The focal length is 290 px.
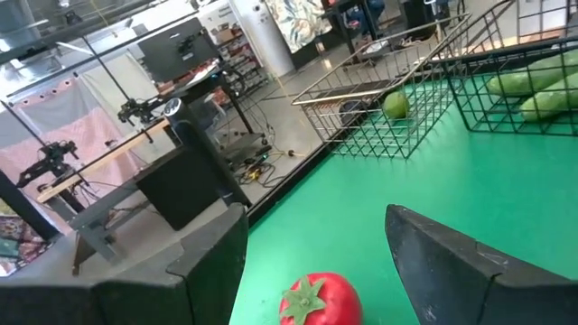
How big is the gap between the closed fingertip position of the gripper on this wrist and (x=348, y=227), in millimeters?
282

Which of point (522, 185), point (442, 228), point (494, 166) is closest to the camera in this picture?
point (442, 228)

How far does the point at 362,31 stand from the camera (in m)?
4.47

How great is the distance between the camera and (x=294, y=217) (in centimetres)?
45.2

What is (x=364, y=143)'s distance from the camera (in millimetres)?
547

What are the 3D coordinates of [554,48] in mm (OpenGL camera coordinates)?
(445, 199, -490)

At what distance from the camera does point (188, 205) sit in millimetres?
2742

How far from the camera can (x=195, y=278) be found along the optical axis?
0.203 ft

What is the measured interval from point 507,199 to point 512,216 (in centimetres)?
2.6

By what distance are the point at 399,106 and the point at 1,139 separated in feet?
12.60

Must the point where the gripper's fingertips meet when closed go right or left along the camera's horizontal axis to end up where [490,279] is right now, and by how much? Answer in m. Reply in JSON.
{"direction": "right", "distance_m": 0.030}

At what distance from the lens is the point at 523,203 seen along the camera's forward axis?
28.7 cm

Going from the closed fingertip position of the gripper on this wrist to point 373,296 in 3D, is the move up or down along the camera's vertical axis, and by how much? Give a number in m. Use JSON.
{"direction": "down", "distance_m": 0.106}

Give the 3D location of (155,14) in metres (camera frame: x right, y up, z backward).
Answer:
(-2.181, 2.427, -4.654)

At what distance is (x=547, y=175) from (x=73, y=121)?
4.10 m

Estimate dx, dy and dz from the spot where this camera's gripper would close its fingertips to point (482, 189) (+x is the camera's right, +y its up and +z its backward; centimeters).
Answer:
(20.5, -0.7, -21.8)

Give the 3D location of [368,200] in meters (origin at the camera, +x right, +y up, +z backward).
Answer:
(0.107, -0.048, -0.403)

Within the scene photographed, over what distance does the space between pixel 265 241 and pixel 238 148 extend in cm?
331.9

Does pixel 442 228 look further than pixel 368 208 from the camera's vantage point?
No

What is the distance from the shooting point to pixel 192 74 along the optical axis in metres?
3.16

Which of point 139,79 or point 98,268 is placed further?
point 139,79

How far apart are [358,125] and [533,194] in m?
0.36

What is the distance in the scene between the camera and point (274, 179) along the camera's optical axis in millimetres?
2843

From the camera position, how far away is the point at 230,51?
538.9 centimetres

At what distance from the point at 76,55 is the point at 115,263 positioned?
280.2 cm

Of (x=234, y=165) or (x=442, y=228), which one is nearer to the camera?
(x=442, y=228)

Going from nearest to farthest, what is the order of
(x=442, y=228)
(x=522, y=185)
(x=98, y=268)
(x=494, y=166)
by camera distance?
1. (x=442, y=228)
2. (x=522, y=185)
3. (x=494, y=166)
4. (x=98, y=268)
